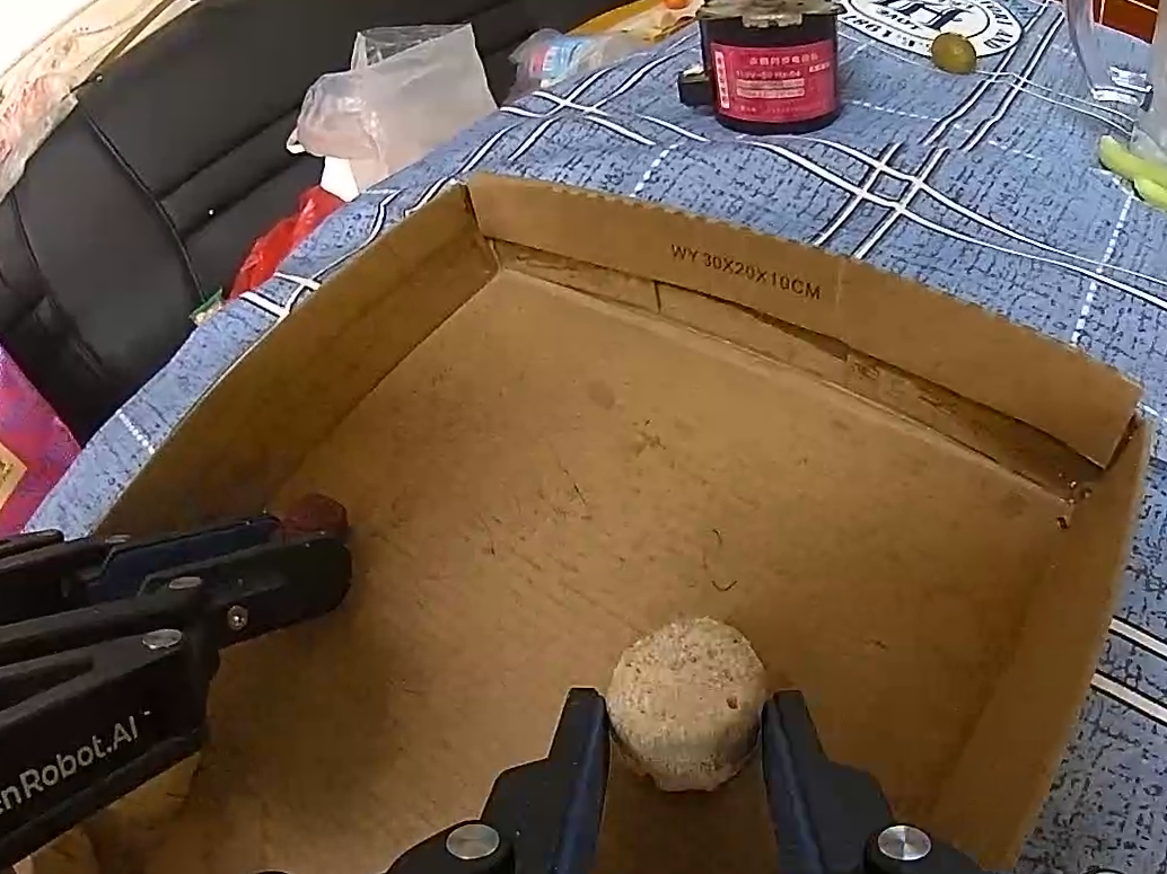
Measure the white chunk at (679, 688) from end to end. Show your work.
Physical span ≈ 2.8 cm
Opposite edges: (645, 636), (736, 772)
Span in the image = √((736 - 645)² + (772 - 636)²) = 164 px
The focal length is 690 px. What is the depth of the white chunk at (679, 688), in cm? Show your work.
Distance = focal length · physical span / span in the image = 690 · 2.8 / 164 = 11.8 cm
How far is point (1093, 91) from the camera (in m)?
0.213
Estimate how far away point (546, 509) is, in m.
0.164
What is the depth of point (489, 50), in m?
0.813
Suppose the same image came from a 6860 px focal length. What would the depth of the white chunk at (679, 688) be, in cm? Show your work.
Distance = focal length · physical span / span in the image = 6860 · 2.8 / 164 = 117.1 cm
